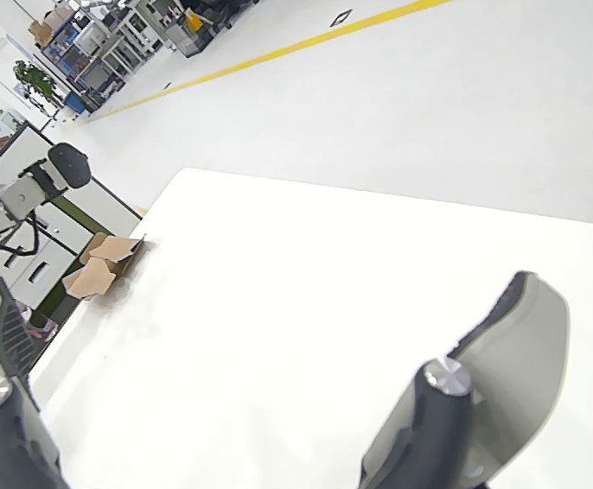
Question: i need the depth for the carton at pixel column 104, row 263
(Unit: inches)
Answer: Estimated at 25.8 inches.

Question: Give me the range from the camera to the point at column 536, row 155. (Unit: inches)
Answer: Somewhere near 45.1 inches.

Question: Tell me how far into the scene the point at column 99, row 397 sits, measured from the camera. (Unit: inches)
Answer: Roughly 20.3 inches.

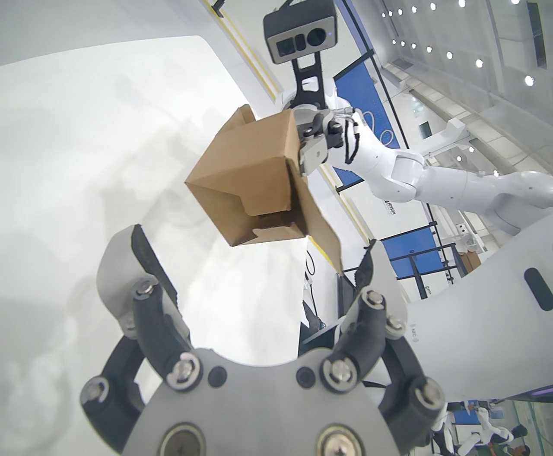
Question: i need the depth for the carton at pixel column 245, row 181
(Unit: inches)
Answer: Estimated at 5.5 inches.

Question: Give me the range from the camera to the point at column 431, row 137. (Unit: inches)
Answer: Somewhere near 178.3 inches.

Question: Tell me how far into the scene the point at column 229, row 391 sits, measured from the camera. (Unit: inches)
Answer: Roughly 2.1 inches.

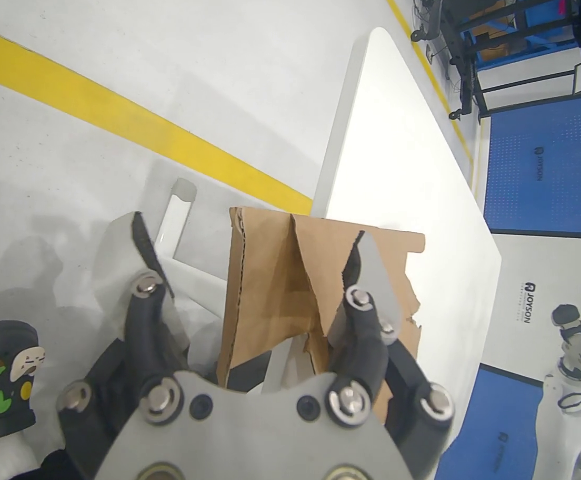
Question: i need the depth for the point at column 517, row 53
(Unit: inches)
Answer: Estimated at 93.5 inches.

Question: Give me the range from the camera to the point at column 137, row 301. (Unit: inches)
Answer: Somewhere near 3.1 inches.

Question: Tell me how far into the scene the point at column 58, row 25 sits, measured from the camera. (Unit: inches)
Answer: Roughly 17.6 inches.

